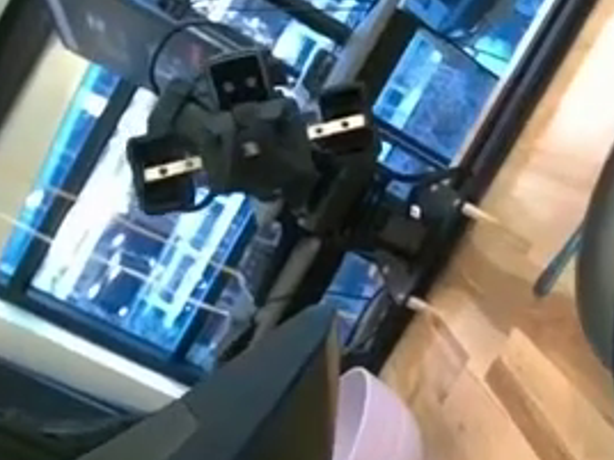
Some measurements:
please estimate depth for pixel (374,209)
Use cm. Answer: Roughly 74.9 cm.
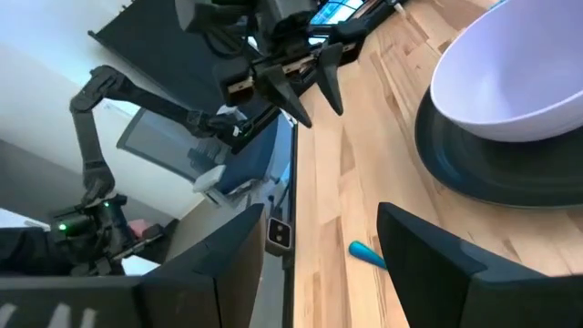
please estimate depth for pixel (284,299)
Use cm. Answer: Roughly 42.7 cm.
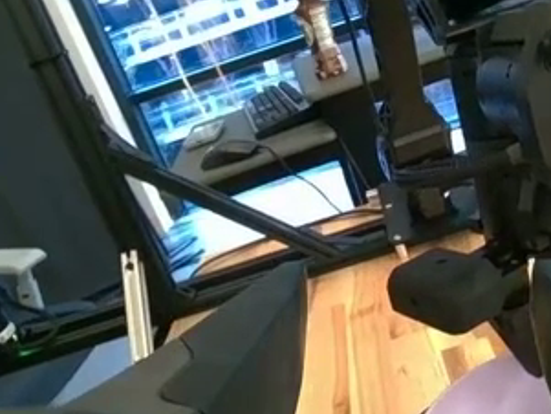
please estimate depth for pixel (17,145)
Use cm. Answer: Roughly 329.2 cm.
